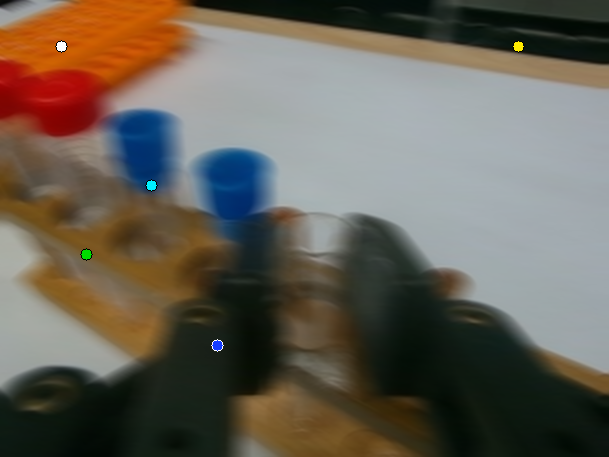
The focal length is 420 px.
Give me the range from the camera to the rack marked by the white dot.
345 millimetres
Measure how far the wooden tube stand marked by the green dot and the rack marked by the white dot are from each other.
310 millimetres
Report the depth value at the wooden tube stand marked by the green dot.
127 millimetres
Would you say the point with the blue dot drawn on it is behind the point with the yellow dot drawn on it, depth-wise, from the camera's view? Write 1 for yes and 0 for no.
0
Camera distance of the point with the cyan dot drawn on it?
112 millimetres
